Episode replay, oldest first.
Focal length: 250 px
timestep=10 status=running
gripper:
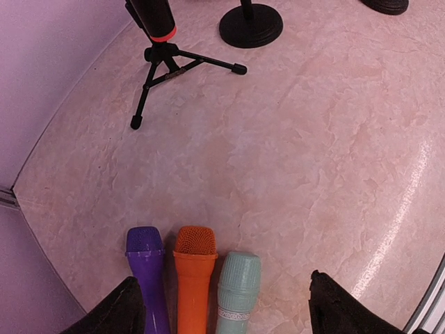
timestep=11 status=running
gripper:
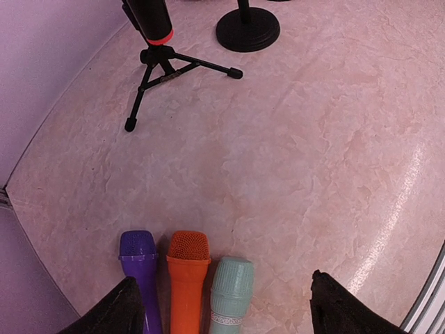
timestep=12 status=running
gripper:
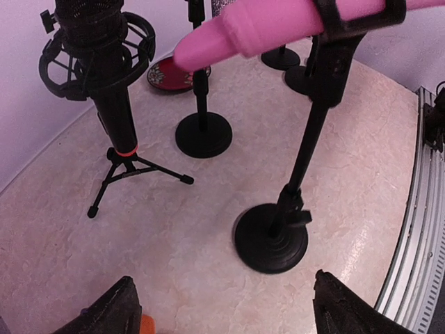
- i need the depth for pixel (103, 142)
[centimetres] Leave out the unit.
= 46.9
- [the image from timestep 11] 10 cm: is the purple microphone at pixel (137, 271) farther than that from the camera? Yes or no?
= yes
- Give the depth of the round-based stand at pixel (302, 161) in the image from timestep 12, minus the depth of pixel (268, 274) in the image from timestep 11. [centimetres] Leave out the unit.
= -6.5
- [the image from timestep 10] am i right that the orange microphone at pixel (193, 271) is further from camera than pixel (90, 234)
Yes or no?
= no
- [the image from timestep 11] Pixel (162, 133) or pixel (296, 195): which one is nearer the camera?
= pixel (296, 195)
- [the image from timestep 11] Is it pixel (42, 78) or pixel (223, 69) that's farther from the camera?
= pixel (42, 78)
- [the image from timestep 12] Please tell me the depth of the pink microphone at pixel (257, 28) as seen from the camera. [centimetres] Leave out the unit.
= 10.4
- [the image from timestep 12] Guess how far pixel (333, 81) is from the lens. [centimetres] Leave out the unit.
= 12.8
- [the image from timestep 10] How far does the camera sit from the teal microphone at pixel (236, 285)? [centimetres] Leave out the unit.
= 22.8
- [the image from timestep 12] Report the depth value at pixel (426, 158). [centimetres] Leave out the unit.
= 45.6
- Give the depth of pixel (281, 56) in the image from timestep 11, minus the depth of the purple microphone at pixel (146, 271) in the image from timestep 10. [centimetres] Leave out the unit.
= 9.5
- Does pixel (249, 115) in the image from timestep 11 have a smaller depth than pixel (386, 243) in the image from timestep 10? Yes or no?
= no
